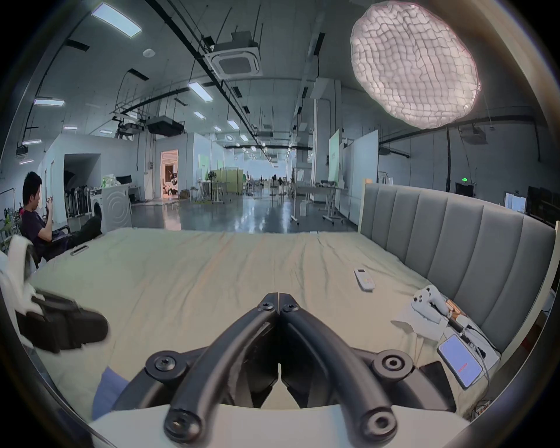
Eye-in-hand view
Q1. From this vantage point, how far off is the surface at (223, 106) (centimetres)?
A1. Its depth is about 571cm.

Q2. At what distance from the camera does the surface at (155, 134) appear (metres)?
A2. 5.43m.

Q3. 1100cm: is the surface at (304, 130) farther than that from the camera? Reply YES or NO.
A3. NO

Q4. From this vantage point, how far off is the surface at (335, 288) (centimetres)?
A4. That's 51cm.

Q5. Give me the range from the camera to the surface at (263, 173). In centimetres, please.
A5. Looks like 702cm.

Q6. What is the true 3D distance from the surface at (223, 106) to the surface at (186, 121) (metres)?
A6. About 1.80m.

